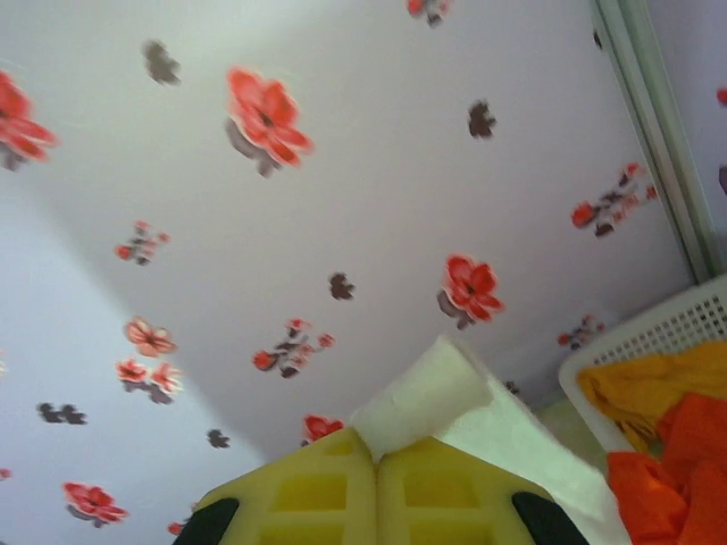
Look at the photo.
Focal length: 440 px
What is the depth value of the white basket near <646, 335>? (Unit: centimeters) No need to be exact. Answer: 55 centimeters
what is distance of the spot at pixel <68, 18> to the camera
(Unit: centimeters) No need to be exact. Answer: 44 centimeters
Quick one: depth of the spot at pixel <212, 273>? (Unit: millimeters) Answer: 574 millimeters
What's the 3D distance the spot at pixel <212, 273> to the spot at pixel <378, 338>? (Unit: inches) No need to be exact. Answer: 10 inches
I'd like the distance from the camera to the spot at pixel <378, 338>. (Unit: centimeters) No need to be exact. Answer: 63 centimeters
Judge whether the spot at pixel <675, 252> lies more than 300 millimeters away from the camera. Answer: Yes
